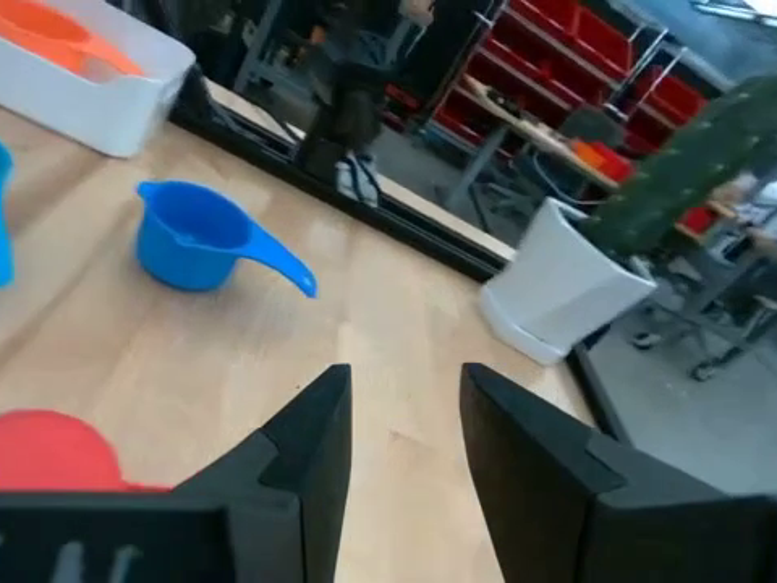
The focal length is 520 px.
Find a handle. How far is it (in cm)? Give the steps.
Position in the image: (266, 251)
Edges: (251, 241), (316, 284)
Size in pixels = √((316 - 251)² + (284 - 241)²) = 78 px
Physical size ≈ 5.7 cm
Depth = focal length · physical size / size in pixels = 520 · 5.7 / 78 = 38.0 cm
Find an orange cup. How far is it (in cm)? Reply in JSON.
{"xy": [33, 25], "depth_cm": 45.3}
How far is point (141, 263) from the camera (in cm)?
36.9
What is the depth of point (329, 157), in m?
0.58
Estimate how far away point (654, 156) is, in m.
0.49
